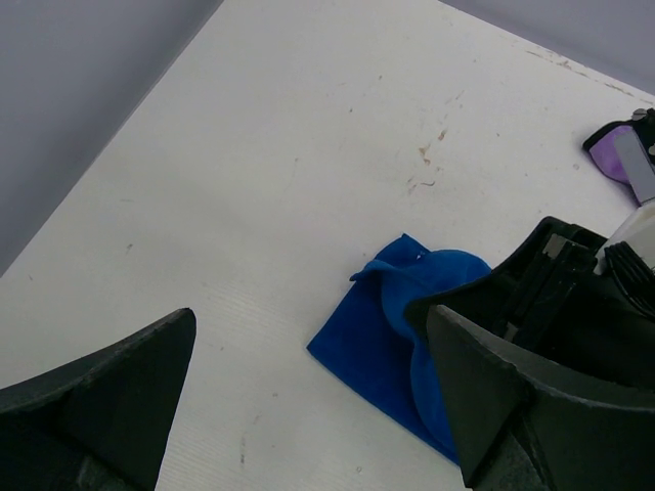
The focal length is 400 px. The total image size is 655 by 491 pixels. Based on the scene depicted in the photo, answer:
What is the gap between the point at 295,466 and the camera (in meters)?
0.324

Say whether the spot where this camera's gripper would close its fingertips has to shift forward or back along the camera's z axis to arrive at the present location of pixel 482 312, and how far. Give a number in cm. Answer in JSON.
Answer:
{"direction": "forward", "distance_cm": 6.5}

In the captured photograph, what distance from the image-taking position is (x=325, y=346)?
1.162 ft

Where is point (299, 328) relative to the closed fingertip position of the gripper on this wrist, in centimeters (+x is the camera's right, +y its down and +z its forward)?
(-2.3, 4.8, 21.3)

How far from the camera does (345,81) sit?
46.1 centimetres

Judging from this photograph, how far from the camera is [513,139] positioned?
1.515 feet

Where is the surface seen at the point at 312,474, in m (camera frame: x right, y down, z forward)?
(-0.018, 0.184, 0.323)

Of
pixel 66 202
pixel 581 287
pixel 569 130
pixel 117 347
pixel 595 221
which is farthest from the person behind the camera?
pixel 569 130

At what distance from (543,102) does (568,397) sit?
51.3cm

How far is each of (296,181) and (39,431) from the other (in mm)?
357

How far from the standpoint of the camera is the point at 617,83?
1.678 feet

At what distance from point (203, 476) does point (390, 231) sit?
0.271 meters

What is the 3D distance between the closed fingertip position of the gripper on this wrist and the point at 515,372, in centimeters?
7.8

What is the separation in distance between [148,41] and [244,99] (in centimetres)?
13.2

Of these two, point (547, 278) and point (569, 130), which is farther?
point (569, 130)

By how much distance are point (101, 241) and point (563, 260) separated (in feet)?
1.219

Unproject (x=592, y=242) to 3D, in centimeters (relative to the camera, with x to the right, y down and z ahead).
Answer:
(10.8, -0.2, 16.6)

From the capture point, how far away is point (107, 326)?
343mm

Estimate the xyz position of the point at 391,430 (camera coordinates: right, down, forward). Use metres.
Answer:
(0.049, 0.156, 0.341)

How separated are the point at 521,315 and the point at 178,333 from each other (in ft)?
0.457

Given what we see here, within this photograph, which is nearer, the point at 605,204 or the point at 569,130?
the point at 605,204

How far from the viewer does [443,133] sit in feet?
1.485

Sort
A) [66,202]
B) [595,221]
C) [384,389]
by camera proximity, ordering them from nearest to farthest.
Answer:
[384,389] < [66,202] < [595,221]

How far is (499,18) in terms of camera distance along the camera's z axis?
523mm

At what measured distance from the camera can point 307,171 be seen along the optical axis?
0.416 meters

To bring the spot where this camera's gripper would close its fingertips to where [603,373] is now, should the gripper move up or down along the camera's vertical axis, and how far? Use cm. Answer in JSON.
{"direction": "down", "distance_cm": 2.2}
